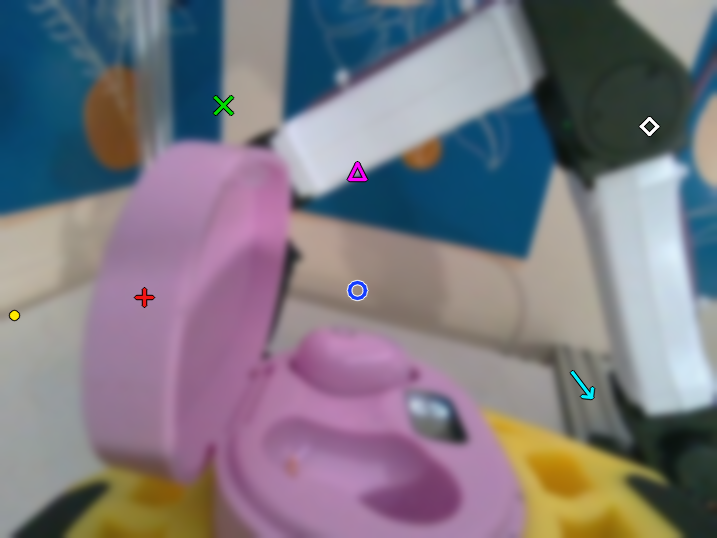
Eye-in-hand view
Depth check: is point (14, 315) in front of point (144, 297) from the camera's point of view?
no
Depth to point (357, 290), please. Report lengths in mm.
770
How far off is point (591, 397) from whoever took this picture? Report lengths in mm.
574
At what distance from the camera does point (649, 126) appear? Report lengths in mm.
248
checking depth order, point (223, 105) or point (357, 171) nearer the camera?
point (357, 171)
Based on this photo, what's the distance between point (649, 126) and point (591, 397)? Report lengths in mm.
435
